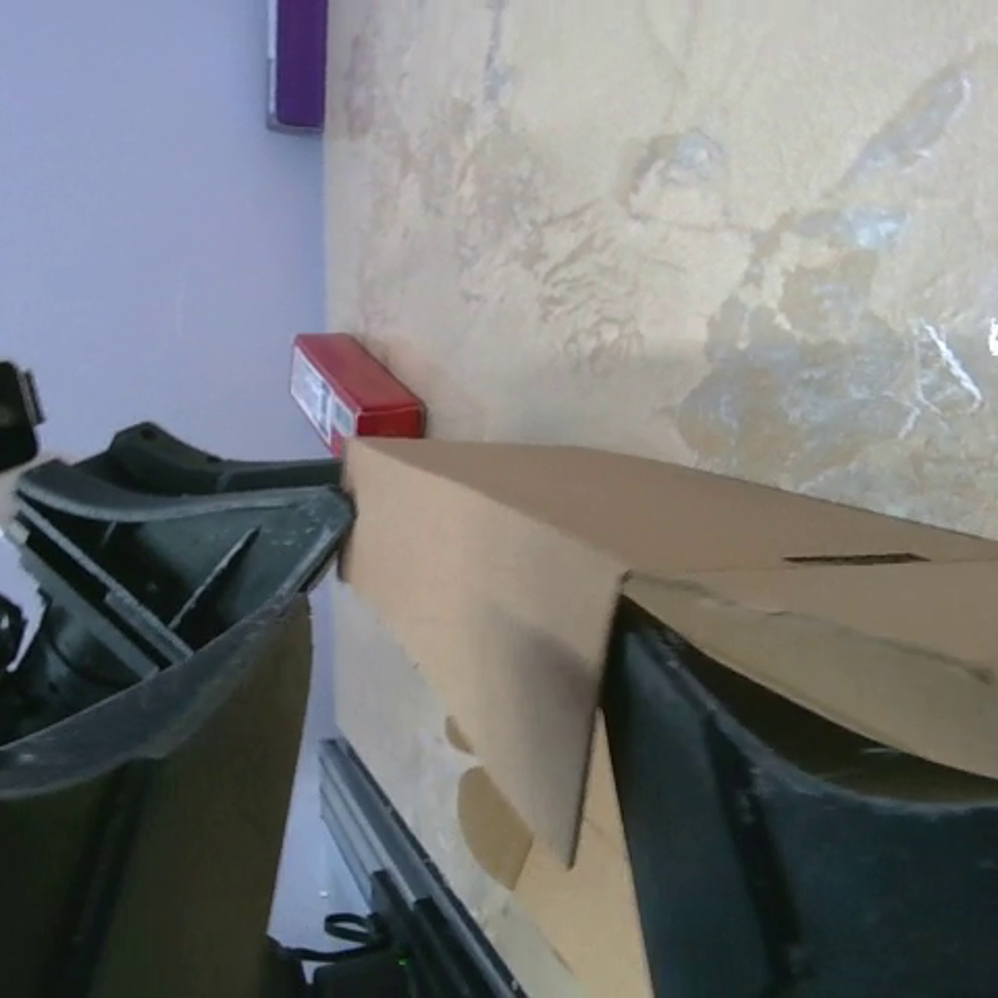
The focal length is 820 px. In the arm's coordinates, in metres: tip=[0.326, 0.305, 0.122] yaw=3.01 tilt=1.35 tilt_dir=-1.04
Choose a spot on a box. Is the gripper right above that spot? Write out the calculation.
Box: pixel (342, 385)
Spot straight below the gripper: (523, 607)
Gap right in the picture ≈ -0.348 m
Gap up in the picture ≈ 0.096 m
Picture right, in the arm's axes = (cos(yaw), sin(yaw)) = (cos(3.01), sin(3.01)) = (-0.991, 0.131)
Picture up, in the arm's axes = (-sin(yaw), cos(yaw)) = (-0.131, -0.991)
Move = gap right × picture right + gap up × picture up = -0.348 × (-0.991, 0.131) + 0.096 × (-0.131, -0.991) = (0.332, -0.141) m
Goal = tip + move = (0.326, 0.305) + (0.332, -0.141) = (0.658, 0.164) m
Distance to move = √(0.332² + (-0.141)²) = 0.361 m
Lined up (within 0.02 m)? 0.361 ≥ 0.02, so no
